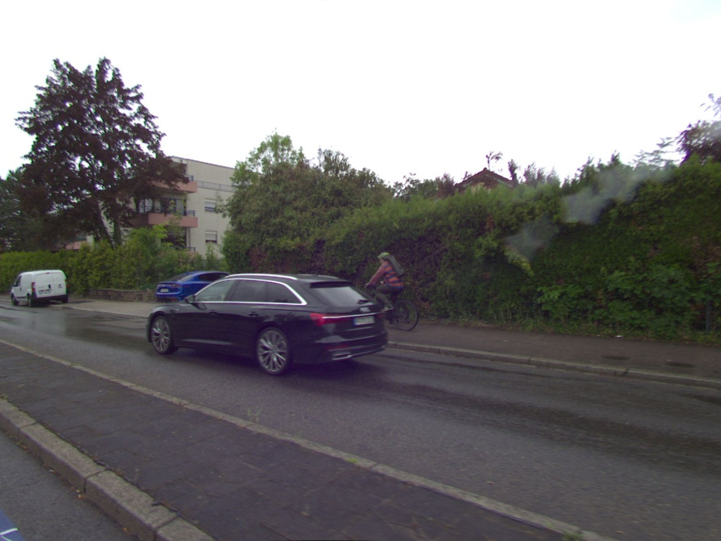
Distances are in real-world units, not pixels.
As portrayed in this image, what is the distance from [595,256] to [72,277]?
2593 centimetres

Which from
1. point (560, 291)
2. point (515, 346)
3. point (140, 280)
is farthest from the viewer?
point (140, 280)

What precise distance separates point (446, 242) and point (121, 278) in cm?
1800

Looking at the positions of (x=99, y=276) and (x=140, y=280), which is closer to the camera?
(x=140, y=280)

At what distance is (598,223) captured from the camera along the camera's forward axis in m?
9.22

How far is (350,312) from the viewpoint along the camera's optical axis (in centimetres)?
566

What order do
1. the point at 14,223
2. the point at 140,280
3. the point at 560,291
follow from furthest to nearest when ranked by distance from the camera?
the point at 14,223, the point at 140,280, the point at 560,291

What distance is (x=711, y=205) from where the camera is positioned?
322 inches

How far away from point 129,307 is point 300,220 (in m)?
10.3

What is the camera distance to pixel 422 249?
11.5m

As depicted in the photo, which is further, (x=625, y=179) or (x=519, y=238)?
(x=519, y=238)

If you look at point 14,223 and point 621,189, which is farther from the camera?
point 14,223

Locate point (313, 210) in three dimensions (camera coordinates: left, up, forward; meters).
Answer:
(1.50, 1.85, 14.33)

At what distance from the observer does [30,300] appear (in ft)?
69.1

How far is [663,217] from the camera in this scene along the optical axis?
8.60 meters

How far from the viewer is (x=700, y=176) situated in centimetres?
824

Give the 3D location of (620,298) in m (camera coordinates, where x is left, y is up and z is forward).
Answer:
(-5.05, -0.53, 9.17)

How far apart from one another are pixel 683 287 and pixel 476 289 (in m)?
3.86

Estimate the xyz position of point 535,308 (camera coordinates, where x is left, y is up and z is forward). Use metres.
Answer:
(-3.81, -0.81, 10.18)

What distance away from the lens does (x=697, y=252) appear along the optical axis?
839 centimetres

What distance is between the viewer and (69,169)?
29.2 m

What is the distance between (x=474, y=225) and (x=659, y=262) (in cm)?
359

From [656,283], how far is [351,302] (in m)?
6.32
